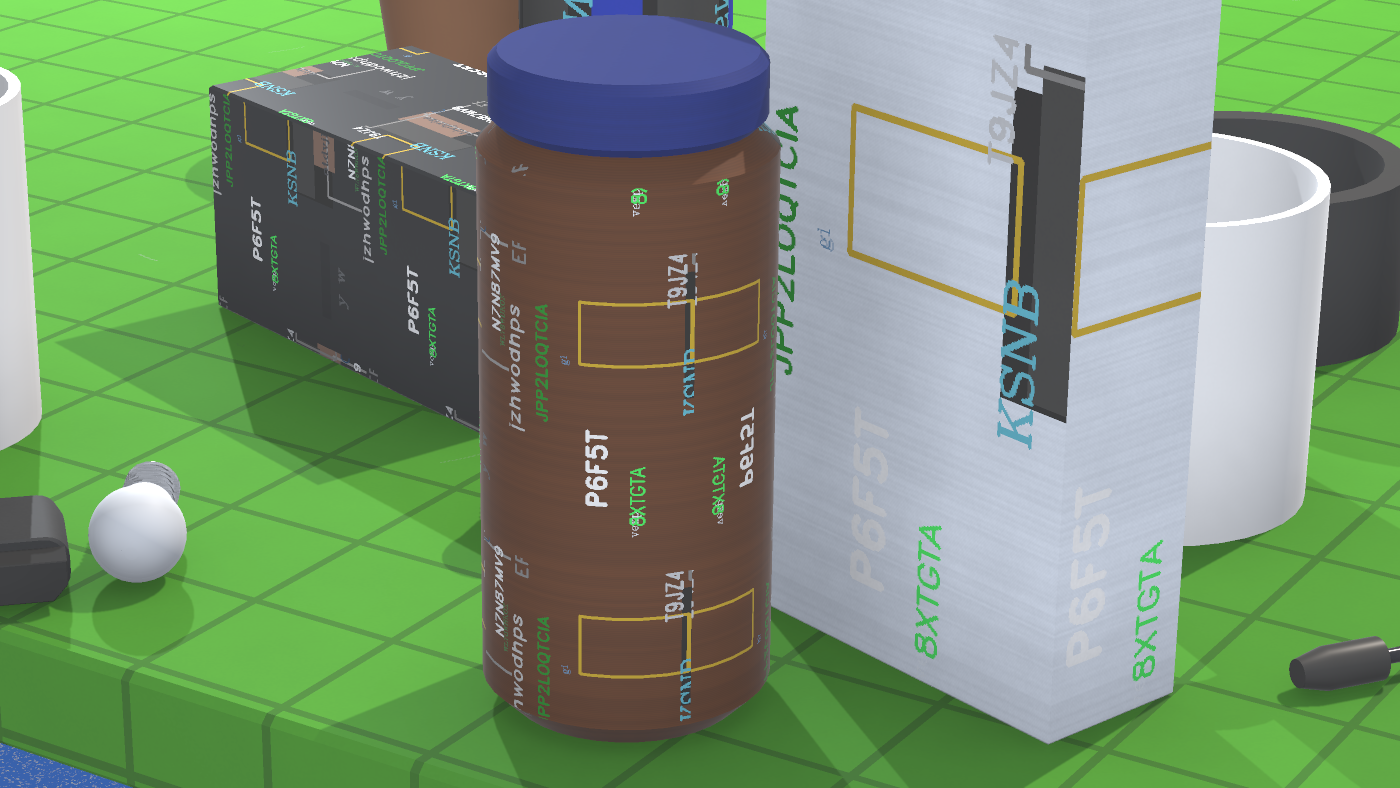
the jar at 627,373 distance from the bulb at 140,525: 0.16 m.
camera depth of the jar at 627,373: 0.67 m.
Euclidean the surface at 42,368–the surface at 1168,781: 0.37 m.
